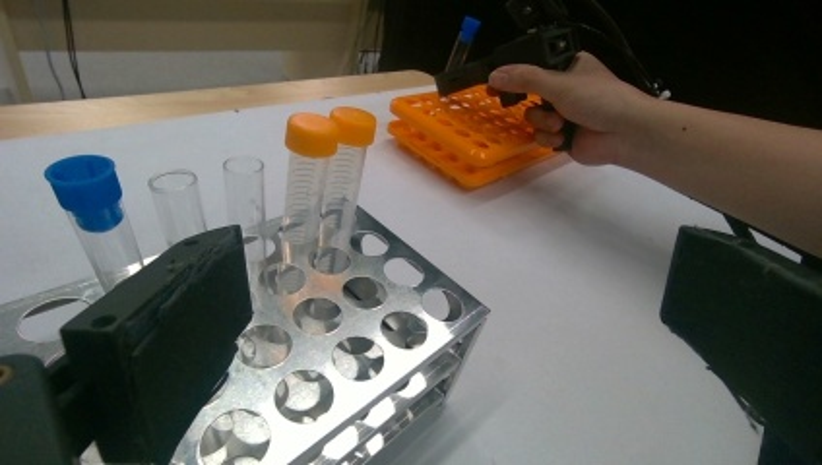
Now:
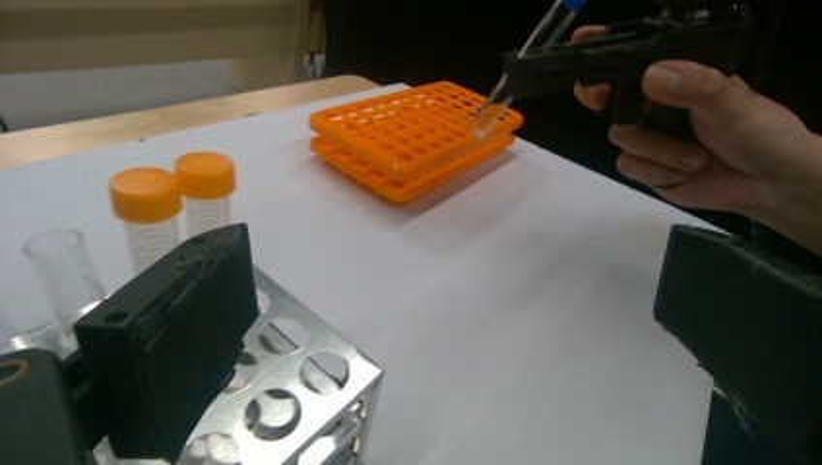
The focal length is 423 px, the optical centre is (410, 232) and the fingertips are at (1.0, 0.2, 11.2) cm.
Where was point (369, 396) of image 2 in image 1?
[468, 338]
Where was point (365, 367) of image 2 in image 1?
[472, 306]
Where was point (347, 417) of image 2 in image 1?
[445, 355]
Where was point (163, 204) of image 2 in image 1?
[326, 143]
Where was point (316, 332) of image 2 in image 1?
[427, 274]
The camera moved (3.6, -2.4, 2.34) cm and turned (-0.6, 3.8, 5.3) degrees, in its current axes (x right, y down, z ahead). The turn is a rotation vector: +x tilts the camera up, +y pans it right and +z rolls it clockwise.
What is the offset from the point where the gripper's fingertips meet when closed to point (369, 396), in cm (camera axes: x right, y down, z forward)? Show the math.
Same point in image 1: (468, 338)
Lens distortion: small
Corrected for the turn = (468, 338) rotated by (0.6, -3.8, -5.3) degrees = (449, 328)
Shift in x = 449 - 369 = 80 px
Pixels from centre = 449 - 410 = 39 px
Depth = (focal length * move right - pixels from centre * move ahead) / shift = (423 * 3.6 - 39 * 2.34) / 80 = (1522.8 - 91.26) / 80 = 1431.54 / 80 = 17.9 cm
Right of the camera = (x - centre x) * depth / focal length = (369 - 410) * 17.9 / 423 = -1.7 cm
Down from the camera = (y - centre y) * depth / focal length = (396 - 232) * 17.9 / 423 = 6.9 cm
From the fingertips = (right, down, depth) - fingertips = (-1.7, 6.9, 17.9) - (1.0, 0.2, 11.2) = (-2.7, 6.7, 6.7) cm
If I closed now, would that point be between the fingertips? no
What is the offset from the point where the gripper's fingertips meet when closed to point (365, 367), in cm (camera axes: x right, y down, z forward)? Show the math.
Same point in image 1: (472, 306)
Lens distortion: small
Corrected for the turn = (472, 306) rotated by (0.6, -3.8, -5.3) degrees = (450, 296)
Shift in x = 450 - 365 = 85 px
Pixels from centre = 450 - 410 = 40 px
Depth = (focal length * move right - pixels from centre * move ahead) / shift = (423 * 3.6 - 40 * 2.34) / 85 = (1522.8 - 93.6) / 85 = 1429.2 / 85 = 16.8 cm
Right of the camera = (x - centre x) * depth / focal length = (365 - 410) * 16.8 / 423 = -1.8 cm
Down from the camera = (y - centre y) * depth / focal length = (367 - 232) * 16.8 / 423 = 5.4 cm
From the fingertips = (right, down, depth) - fingertips = (-1.8, 5.4, 16.8) - (1.0, 0.2, 11.2) = (-2.8, 5.2, 5.6) cm
If I closed now, would that point be between the fingertips? no
